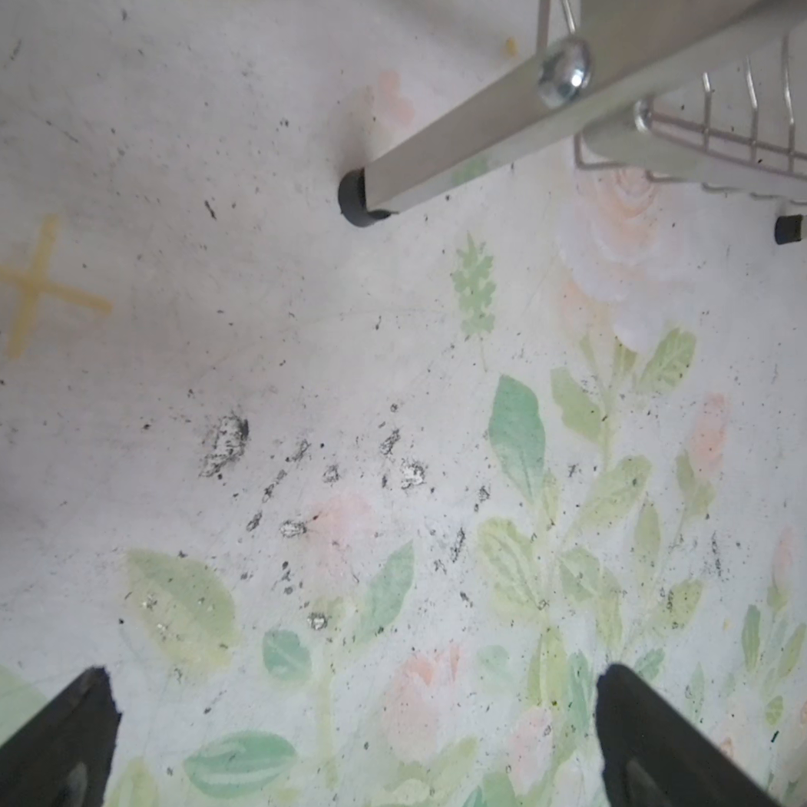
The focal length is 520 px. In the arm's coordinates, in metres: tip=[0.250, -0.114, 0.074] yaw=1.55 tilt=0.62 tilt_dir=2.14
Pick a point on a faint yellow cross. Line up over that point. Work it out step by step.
Faint yellow cross: pixel (31, 282)
Spot straight below the gripper: (242, 558)
Gap right in the image ≈ -0.049 m
Gap up in the image ≈ 0.073 m
Image right, in the arm's axes = (cos(yaw), sin(yaw)) = (cos(1.55), sin(1.55)) = (0.021, 1.000)
Image up, in the arm's axes = (-sin(yaw), cos(yaw)) = (-1.000, 0.021)
Move = gap right · image right + gap up · image up = -0.049 · (0.021, 1.000) + 0.073 · (-1.000, 0.021) = (-0.074, -0.047) m
Goal = tip + move = (0.250, -0.114) + (-0.074, -0.047) = (0.176, -0.161) m
Length of the move = √((-0.074)² + (-0.047)²) = 0.088 m
Lined up to begin with (within 0.02 m)? 0.088 ≥ 0.02, so no
